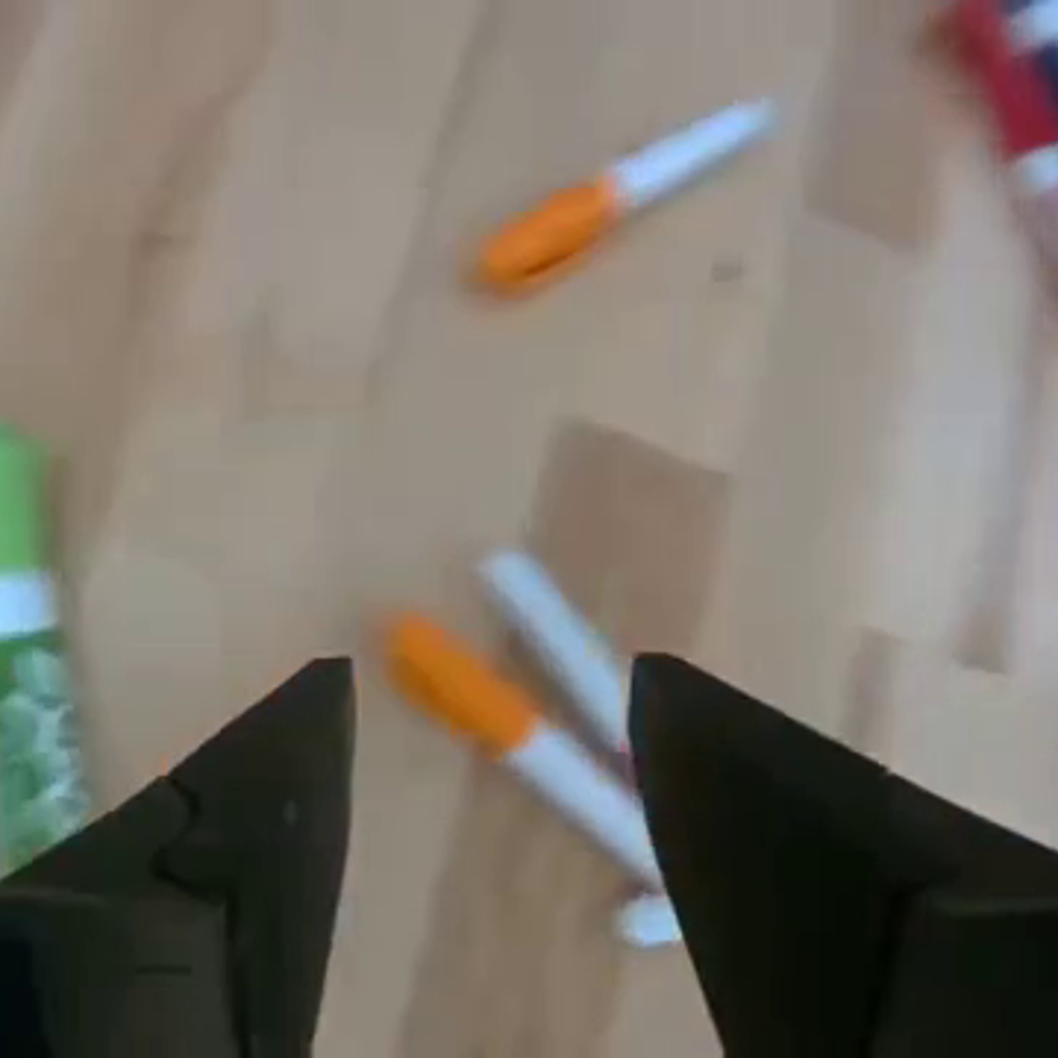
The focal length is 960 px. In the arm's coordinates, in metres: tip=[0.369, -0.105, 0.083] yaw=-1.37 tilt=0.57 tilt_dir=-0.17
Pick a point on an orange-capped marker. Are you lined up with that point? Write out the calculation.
Orange-capped marker: pixel (480, 700)
Going straight down, the gripper lands at: (365, 705)
Offset right in the picture ≈ 0.023 m
Offset up in the picture ≈ 0.001 m
Picture right, in the arm's axes = (cos(yaw), sin(yaw)) = (cos(-1.37), sin(-1.37)) = (0.199, -0.980)
Picture up, in the arm's axes = (-sin(yaw), cos(yaw)) = (0.980, 0.199)
Move = offset right × picture right + offset up × picture up = 0.023 × (0.199, -0.980) + 0.001 × (0.980, 0.199) = (0.006, -0.022) m
Goal = tip + move = (0.369, -0.105) + (0.006, -0.022) = (0.375, -0.127) m
Distance to move = √(0.006² + (-0.022)²) = 0.023 m
Lined up (within 0.02 m)? 0.023 ≥ 0.02, so no
